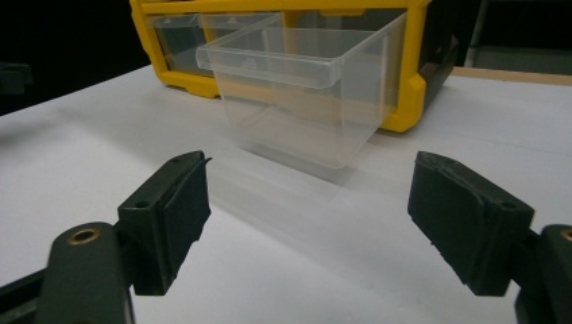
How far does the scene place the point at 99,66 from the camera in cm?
74.4

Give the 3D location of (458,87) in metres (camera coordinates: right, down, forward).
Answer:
(0.206, -0.089, 0.349)

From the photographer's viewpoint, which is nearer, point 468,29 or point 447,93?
point 447,93

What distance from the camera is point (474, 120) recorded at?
0.284m

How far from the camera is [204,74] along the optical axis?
1.337ft

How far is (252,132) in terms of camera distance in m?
0.248

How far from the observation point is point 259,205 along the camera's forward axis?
0.220m

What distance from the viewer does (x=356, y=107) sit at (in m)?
0.198

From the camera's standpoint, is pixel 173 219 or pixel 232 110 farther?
pixel 232 110

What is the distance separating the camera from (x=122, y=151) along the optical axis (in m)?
0.309

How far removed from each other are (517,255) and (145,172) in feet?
0.905

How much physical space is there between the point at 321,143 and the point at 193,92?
0.929 feet

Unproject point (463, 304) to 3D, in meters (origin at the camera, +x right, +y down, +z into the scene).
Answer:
(0.089, 0.071, 0.145)

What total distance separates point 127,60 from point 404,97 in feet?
2.660

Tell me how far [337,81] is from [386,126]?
11.4cm

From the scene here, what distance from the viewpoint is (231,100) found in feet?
0.783

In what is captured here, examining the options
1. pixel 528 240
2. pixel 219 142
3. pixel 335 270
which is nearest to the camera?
pixel 528 240

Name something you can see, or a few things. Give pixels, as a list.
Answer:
- clear drawer (306,95)
